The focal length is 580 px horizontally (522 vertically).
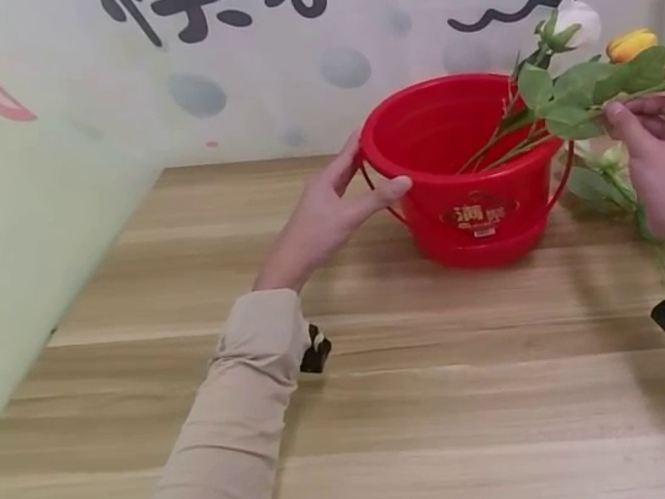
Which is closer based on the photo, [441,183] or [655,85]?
[655,85]

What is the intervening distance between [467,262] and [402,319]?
88mm

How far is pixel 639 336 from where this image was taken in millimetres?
491

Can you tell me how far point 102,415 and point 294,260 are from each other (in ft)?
0.82

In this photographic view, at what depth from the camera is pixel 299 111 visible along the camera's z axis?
0.76m

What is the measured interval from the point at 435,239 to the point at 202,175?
40.2cm

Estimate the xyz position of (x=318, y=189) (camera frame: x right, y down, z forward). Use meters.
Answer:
(-0.012, -0.056, 0.515)

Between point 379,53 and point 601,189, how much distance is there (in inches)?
12.27

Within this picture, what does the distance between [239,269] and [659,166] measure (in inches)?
18.59

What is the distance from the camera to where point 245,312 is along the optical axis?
1.486ft

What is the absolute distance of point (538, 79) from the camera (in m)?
0.47

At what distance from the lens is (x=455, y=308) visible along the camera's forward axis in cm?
58.1

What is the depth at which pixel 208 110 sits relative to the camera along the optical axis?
76.9cm

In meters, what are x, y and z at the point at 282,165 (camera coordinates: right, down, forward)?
(-0.067, -0.127, 0.836)

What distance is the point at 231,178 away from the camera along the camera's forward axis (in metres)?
0.84

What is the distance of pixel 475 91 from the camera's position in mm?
566

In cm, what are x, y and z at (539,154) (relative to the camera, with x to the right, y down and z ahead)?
(17.9, -9.1, 48.8)

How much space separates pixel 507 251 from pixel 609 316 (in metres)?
0.12

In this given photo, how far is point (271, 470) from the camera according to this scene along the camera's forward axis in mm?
434
